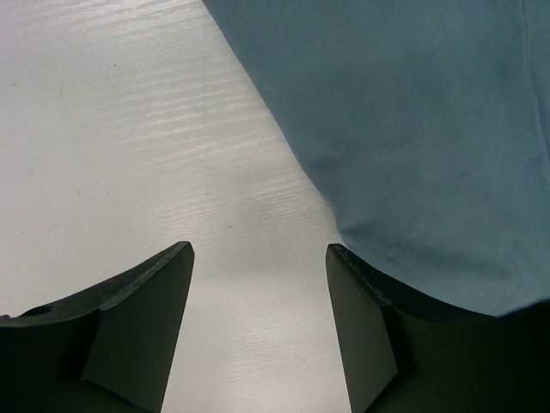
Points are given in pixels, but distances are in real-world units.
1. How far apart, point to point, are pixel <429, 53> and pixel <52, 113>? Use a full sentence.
The direct distance between pixel <429, 53> and pixel <52, 113> works out to 8.0 inches.
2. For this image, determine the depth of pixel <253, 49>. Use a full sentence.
In this image, the depth of pixel <253, 49> is roughly 6.6 inches.
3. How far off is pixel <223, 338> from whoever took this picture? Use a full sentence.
Pixel <223, 338> has a depth from the camera of 10.3 inches.
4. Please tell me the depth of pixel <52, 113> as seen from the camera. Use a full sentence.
Pixel <52, 113> has a depth from the camera of 7.2 inches.
